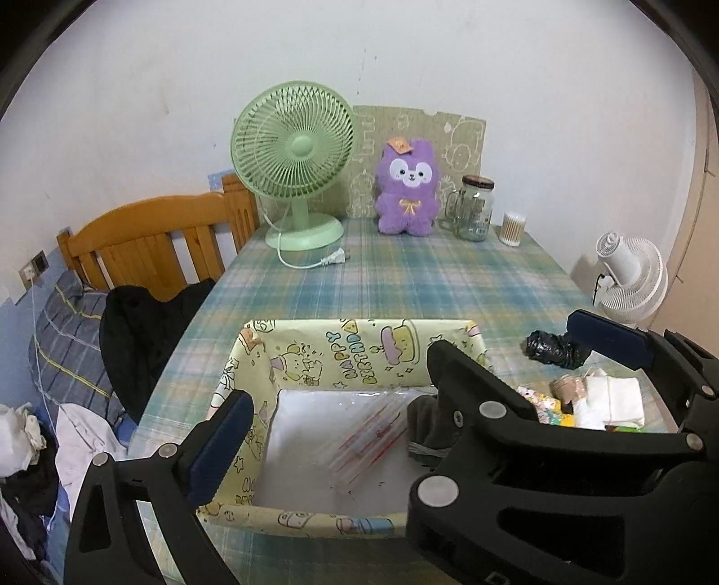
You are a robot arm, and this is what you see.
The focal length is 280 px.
Input: How far does the spot at (361, 426) lie from the point of view of this shot in cm? Leave out the unit.
Output: 23.4
Input: What depth does the camera see the spot at (182, 159) at in cm? Leave out the unit.
Output: 51.2
Input: How much is the distance from the spot at (182, 159) to the spot at (392, 540) in cm? Leave out the unit.
Output: 82.6
Input: Of the spot at (506, 332) and the spot at (252, 493), which sits deeper in the scene?
Output: spot at (506, 332)
